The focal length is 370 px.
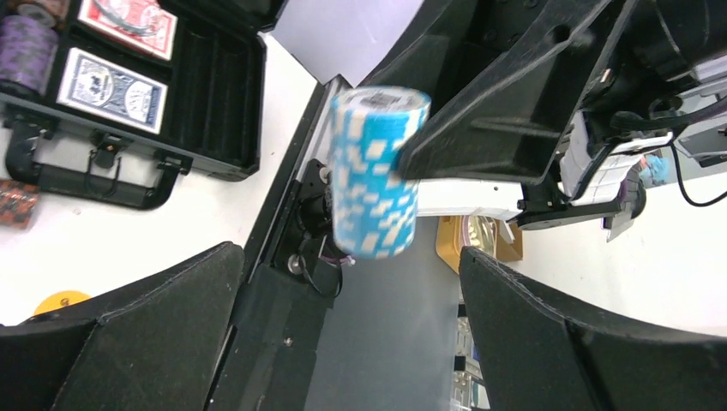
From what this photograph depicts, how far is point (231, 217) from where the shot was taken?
0.48 m

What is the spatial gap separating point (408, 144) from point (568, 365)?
94 millimetres

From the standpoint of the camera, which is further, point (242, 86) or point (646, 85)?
point (242, 86)

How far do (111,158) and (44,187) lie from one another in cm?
6.0

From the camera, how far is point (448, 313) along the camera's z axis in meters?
0.82

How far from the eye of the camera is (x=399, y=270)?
72.7 centimetres

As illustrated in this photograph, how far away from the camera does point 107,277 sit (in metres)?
0.37

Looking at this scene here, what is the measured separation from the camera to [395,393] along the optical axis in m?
0.64

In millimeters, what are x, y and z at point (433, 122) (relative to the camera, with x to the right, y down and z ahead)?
(28, -34, 142)

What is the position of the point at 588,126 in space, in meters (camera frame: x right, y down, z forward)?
(0.179, -0.066, 0.289)

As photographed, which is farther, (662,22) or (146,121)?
(146,121)

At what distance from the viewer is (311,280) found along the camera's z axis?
0.53m

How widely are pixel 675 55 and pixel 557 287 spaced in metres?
2.14

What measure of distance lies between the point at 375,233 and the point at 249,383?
381 millimetres

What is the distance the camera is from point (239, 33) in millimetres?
502

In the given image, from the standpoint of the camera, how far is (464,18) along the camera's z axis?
0.18 meters

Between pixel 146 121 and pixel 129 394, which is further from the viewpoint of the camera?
pixel 146 121

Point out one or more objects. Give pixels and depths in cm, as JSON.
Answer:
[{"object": "case handle", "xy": [86, 180], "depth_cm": 35.1}]
